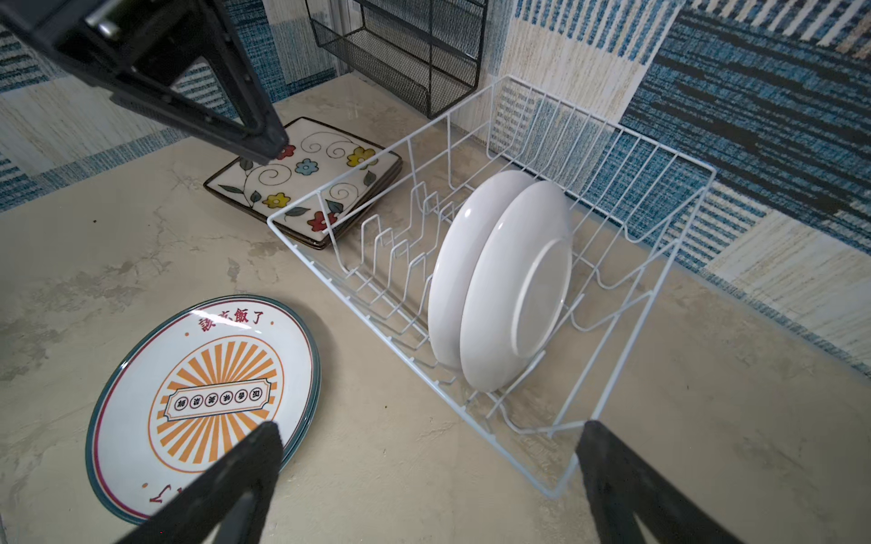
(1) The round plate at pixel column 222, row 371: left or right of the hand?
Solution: left
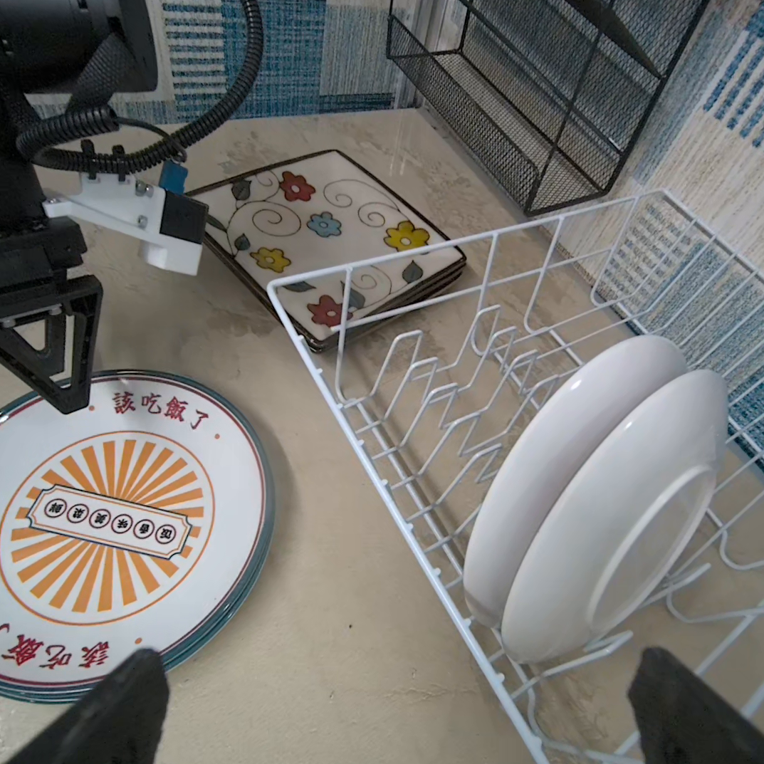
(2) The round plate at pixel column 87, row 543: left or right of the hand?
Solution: left
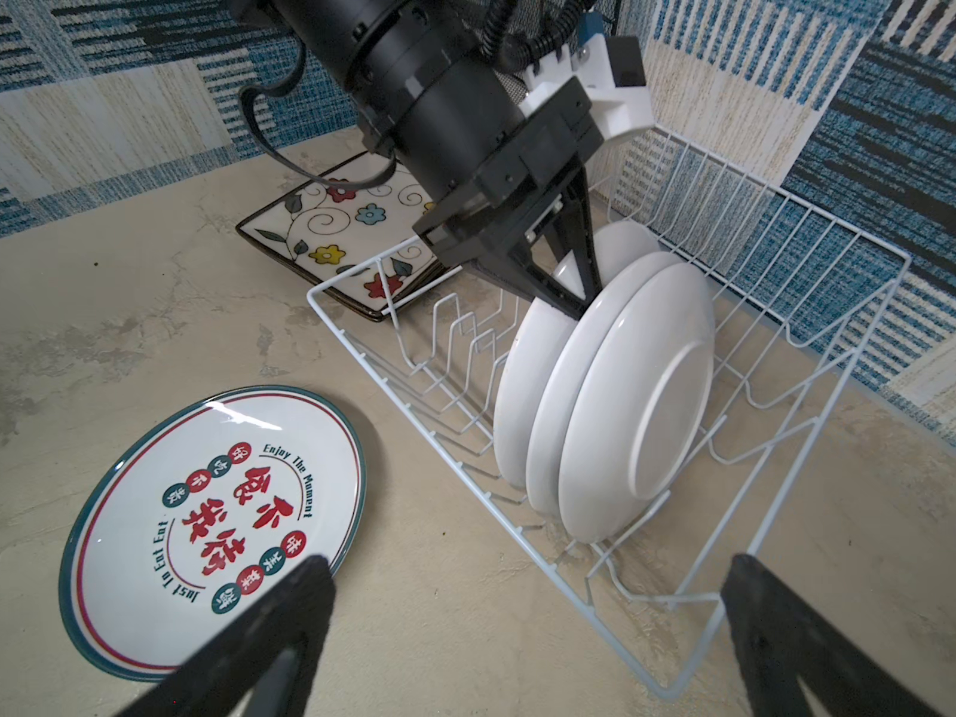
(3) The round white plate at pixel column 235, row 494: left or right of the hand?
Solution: left
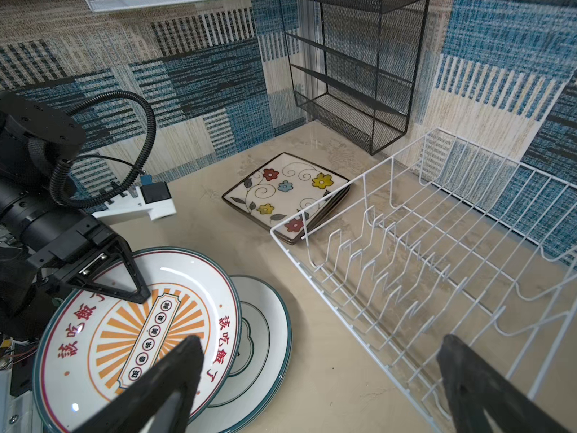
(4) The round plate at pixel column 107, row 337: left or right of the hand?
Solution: left
